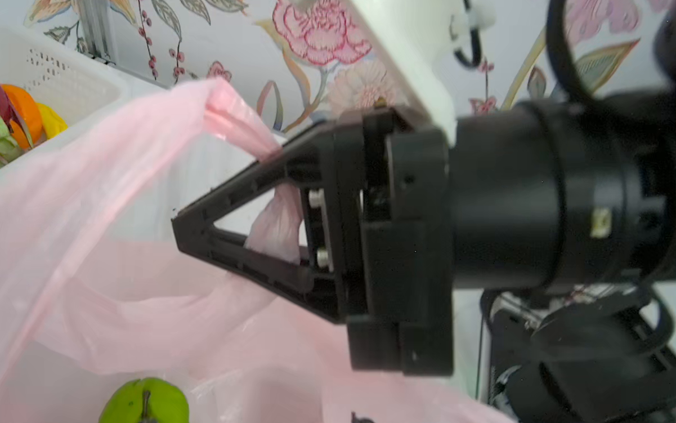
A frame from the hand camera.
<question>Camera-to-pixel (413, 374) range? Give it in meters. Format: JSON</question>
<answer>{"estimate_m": 0.115}</answer>
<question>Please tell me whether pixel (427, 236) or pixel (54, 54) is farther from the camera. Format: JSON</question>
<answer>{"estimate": "pixel (54, 54)"}</answer>
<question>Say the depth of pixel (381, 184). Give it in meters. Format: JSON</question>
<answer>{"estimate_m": 0.121}</answer>
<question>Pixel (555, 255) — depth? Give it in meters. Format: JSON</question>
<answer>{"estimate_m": 0.120}</answer>
